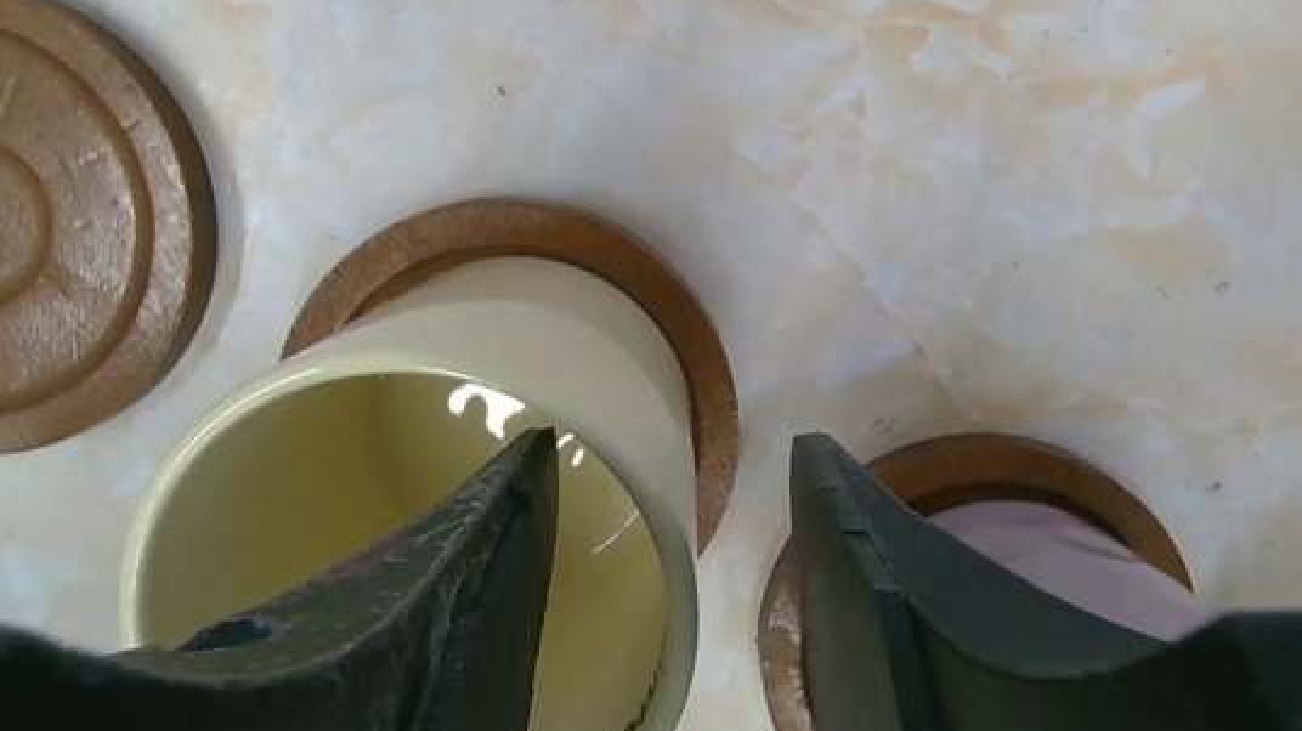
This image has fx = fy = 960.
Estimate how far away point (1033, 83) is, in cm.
22.2
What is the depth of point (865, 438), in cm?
23.6
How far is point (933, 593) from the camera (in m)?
0.082
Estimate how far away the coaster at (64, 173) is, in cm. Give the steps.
Physical size: about 9.8 cm
Edge pixels: (69, 10), (69, 435)
Size in the image = 435 - 10 = 425 px
Depth = focal length * physical size / size in the image = 960 * 9.8 / 425 = 22.1 cm
